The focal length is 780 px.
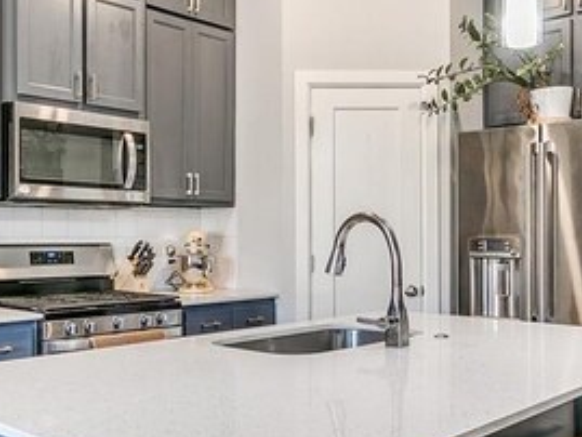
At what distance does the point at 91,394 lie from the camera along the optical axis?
1476mm

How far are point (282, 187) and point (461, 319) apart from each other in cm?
162

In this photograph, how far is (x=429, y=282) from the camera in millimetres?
4154

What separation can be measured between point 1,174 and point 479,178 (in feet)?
7.68

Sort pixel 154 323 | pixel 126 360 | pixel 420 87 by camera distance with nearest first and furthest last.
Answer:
1. pixel 126 360
2. pixel 154 323
3. pixel 420 87

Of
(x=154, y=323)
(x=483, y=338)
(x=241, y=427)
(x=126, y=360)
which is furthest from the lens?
(x=154, y=323)

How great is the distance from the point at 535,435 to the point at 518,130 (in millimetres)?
1949

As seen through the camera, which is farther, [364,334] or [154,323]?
[154,323]

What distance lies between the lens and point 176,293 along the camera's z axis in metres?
4.13

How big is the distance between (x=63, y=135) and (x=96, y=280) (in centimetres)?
82

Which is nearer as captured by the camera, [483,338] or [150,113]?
[483,338]

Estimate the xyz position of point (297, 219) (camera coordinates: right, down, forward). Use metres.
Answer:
(0.03, 0.00, 4.17)

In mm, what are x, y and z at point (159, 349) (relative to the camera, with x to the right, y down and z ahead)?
(-348, 341, 2039)

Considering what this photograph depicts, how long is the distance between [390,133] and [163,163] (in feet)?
3.98

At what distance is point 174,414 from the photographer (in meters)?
1.34

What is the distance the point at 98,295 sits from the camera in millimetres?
3630

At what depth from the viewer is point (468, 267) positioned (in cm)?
411

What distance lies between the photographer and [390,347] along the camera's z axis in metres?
2.13

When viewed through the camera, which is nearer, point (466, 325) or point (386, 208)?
point (466, 325)

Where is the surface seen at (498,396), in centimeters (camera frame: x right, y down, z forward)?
(39, 34, 154)

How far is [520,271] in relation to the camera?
3.87 meters

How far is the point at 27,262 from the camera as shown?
358 cm

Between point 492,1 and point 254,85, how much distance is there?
1478mm
